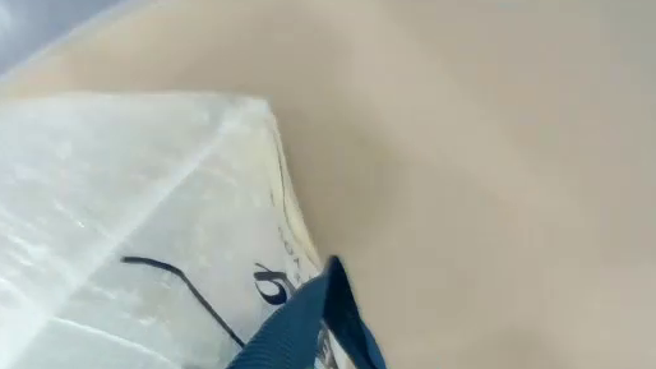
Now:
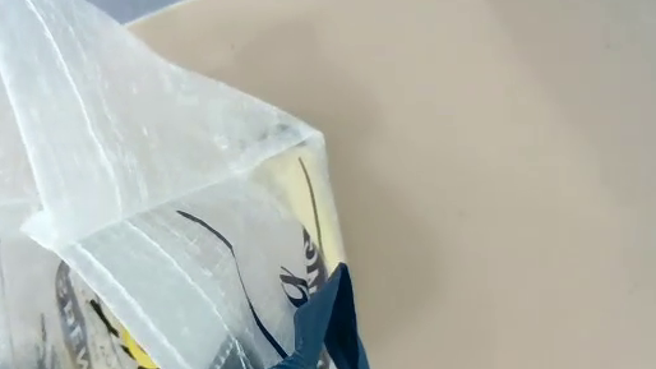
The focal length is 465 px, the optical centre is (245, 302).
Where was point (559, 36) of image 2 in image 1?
[439, 3]
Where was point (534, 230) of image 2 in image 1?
[424, 197]
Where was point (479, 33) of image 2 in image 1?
[351, 15]
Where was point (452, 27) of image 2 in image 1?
[323, 13]
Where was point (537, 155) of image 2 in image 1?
[421, 125]
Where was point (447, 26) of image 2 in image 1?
[318, 13]
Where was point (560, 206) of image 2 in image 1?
[451, 171]
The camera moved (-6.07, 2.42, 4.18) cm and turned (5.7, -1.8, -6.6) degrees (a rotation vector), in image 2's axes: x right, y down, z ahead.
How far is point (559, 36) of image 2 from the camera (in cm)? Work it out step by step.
In image 1: (439, 3)
Lens distortion: too large to triangulate
Depth ~ 25.6 cm
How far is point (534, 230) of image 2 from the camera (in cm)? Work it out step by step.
In image 1: (424, 197)
Lens distortion: too large to triangulate
Depth ~ 31.1 cm
